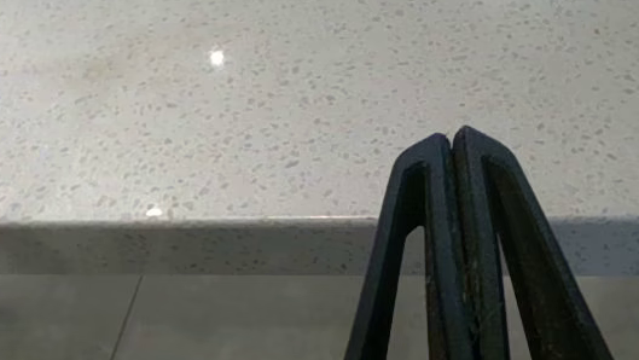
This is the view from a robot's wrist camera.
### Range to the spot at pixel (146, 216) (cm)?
Roughly 32.4 cm

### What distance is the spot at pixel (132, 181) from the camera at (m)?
Roughly 0.342 m

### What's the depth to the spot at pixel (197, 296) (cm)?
Roughly 132.6 cm

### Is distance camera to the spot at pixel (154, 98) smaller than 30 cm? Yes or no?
No

